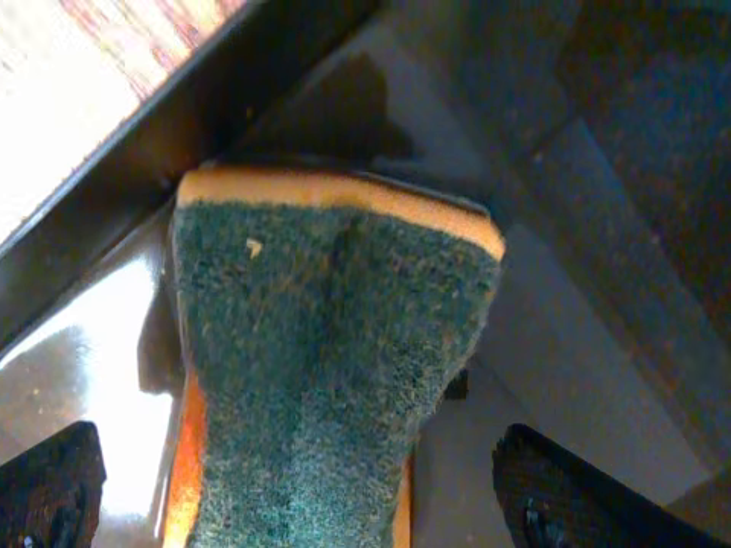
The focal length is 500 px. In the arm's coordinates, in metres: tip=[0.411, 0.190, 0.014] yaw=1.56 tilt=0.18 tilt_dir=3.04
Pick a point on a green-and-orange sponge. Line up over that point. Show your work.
Green-and-orange sponge: at (326, 366)
Going straight down, the gripper lands at: (294, 449)
Error right in the image ≈ 0.005 m
Error up in the image ≈ 0.021 m
Image right, in the arm's axes = (cos(yaw), sin(yaw)) = (cos(1.56), sin(1.56)) = (0.011, 1.000)
Image up, in the arm's axes = (-sin(yaw), cos(yaw)) = (-1.000, 0.011)
Move = error right * image right + error up * image up = 0.005 * (0.011, 1.000) + 0.021 * (-1.000, 0.011) = (-0.021, 0.005) m
Goal = tip + move = (0.411, 0.190) + (-0.021, 0.005) = (0.390, 0.195) m
Length of the move = sqrt((-0.021)^2 + 0.005^2) = 0.022 m
Lined up to begin with (within 0.02 m)? 0.022 >= 0.02, so no
